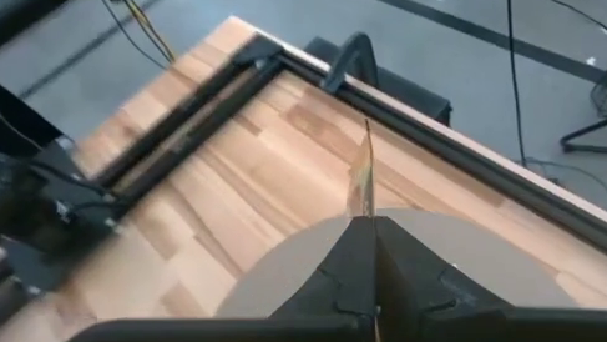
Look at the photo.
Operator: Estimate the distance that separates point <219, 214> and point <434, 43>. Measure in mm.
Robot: around 1483 mm
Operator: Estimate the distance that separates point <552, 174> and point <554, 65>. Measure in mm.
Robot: around 486 mm
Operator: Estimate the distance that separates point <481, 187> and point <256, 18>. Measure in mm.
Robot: around 1948 mm
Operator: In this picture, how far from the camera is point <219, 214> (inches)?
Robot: around 19.5 in
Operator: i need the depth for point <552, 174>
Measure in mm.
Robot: around 1236 mm
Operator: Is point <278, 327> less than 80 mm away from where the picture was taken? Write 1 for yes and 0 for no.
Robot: 1
